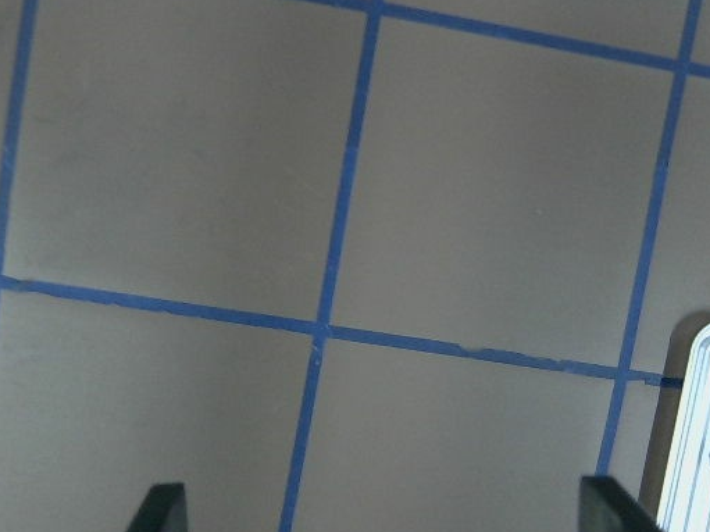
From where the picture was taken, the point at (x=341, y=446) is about 19.5in away.
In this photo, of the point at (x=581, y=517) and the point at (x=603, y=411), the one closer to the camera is the point at (x=581, y=517).
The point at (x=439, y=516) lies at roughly 20.1in from the camera.
